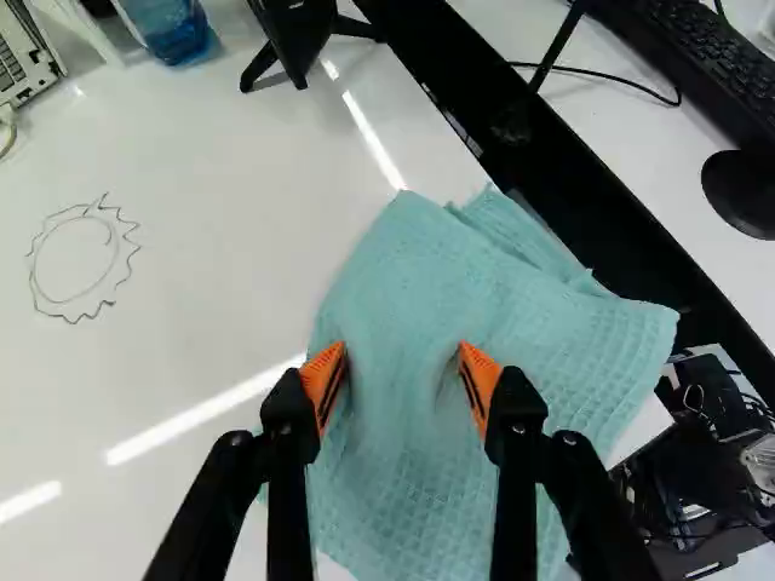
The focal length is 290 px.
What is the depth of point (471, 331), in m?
0.198
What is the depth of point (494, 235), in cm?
22.3
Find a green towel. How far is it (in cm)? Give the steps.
Pixel: (522, 285)
Endpoints: (337, 561), (557, 241)
Apparent size = sqrt((557 - 337)^2 + (561 - 241)^2) = 388 px
True size ≈ 26.6 cm
Depth = focal length * true size / apparent size = 290 * 26.6 / 388 = 19.9 cm
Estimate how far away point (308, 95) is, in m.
0.281
